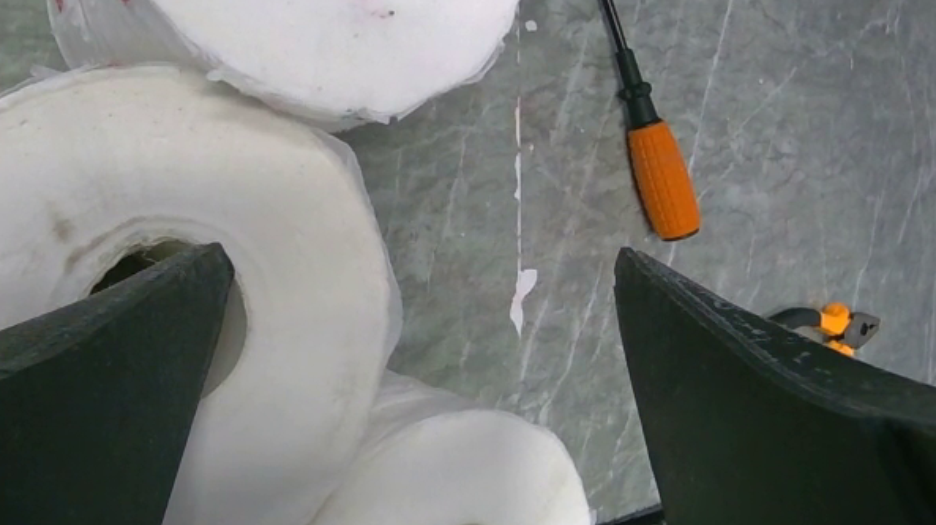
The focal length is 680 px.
Operator: I need to line up with the screwdriver. How far sideways, in inches?
Robot: Right 4.8 inches.
Operator: What left-right shift would put the TCP in line with the white roll at (109, 161), in inches?
Robot: Left 2.4 inches.
Operator: Quick check: fingertips to the screwdriver, along the approach axis, how far, in inches?
Robot: 5.6 inches.
Operator: How much more must the gripper move forward for its fingers to be level with the white roll at (109, 161), in inches?
Robot: 0.3 inches.
